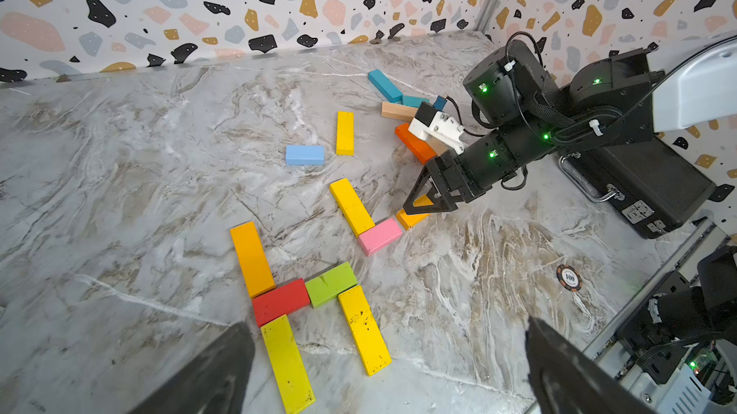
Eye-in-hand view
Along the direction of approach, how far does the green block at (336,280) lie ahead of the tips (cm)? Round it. Along where the gripper points, the separation between its tips and the green block at (336,280) is 19cm.
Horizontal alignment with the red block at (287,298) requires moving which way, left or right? Measured against the claw, the red block at (287,298) lies left.
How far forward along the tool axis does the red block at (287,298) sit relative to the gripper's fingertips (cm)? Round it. Depth-wise, along the approach, the red block at (287,298) lies in front of the fingers by 17cm.
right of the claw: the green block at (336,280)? nope
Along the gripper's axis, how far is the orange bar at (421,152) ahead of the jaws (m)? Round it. For the fingertips to be even with the orange bar at (421,152), the arm must advance 0.40m.
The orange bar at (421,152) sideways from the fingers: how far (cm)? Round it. The lateral move that lines the hand up with the orange bar at (421,152) is 6cm to the right.
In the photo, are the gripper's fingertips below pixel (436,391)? Nope.
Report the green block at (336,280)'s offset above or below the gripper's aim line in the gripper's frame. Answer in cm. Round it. The up/down move of the end effector in its own frame that lines it up with the green block at (336,280) is 18cm down.
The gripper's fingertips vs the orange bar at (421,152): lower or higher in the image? In the image, the gripper's fingertips appear lower than the orange bar at (421,152).
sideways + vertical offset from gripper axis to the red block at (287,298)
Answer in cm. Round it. The in-plane displacement from the gripper axis to the red block at (287,298) amounts to 12cm to the left and 18cm down.
